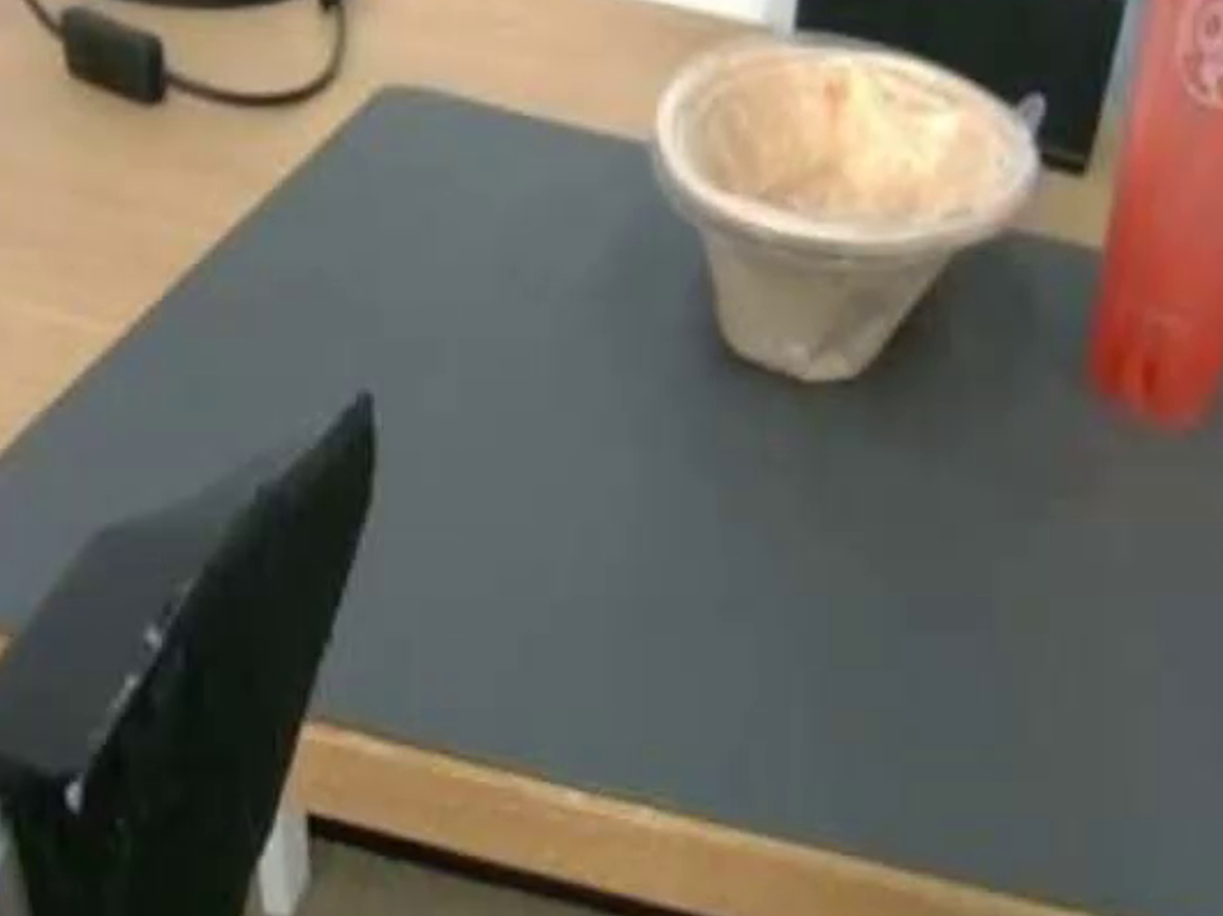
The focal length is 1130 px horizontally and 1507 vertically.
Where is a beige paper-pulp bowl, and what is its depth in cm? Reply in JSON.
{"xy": [835, 170], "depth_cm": 54.0}
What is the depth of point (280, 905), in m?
1.23
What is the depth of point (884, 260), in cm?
39.1
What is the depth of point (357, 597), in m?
0.31
